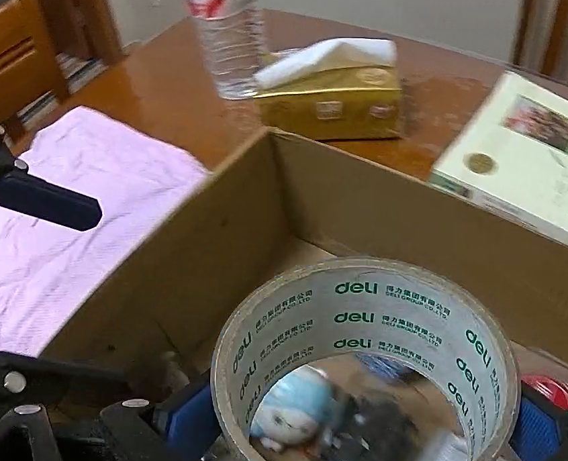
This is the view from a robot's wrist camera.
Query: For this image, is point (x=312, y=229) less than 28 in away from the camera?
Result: yes
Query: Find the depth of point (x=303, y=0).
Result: 44 in
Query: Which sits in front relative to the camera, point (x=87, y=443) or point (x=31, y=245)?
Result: point (x=87, y=443)
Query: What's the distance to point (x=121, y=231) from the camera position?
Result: 17 in
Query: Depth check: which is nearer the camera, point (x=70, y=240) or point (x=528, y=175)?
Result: point (x=528, y=175)
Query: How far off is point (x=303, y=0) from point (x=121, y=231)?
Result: 35 in
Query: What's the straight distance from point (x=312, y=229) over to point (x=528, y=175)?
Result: 7 in
